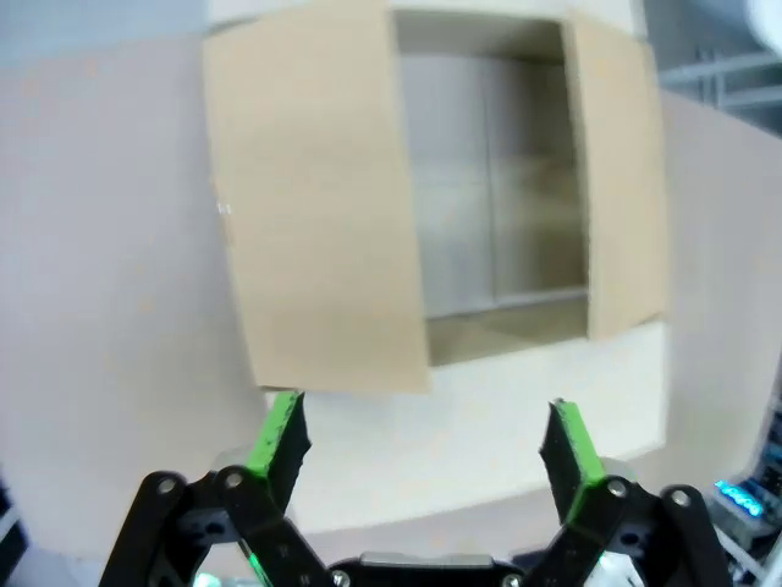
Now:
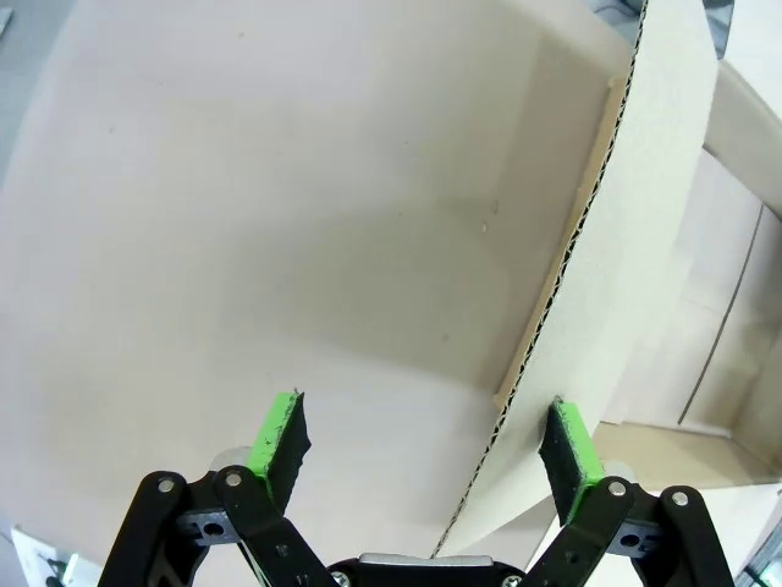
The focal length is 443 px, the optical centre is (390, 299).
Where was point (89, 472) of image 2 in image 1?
[65, 493]
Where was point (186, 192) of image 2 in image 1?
[33, 298]
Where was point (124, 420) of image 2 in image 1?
[65, 447]
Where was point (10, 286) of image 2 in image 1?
out of view
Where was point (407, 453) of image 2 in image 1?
[227, 410]
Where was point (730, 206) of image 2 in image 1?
[432, 87]
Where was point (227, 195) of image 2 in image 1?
[51, 290]
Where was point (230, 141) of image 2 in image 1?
[39, 259]
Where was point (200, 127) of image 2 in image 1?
[25, 259]
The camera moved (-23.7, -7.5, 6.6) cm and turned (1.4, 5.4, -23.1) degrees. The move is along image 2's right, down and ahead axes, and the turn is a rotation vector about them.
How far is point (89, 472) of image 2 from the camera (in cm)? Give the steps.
In image 1: (65, 493)
Lens distortion: too large to triangulate
Depth ≈ 27.3 cm
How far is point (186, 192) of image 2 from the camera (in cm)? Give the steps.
In image 1: (33, 298)
Lens distortion: too large to triangulate
Depth ≈ 24.5 cm
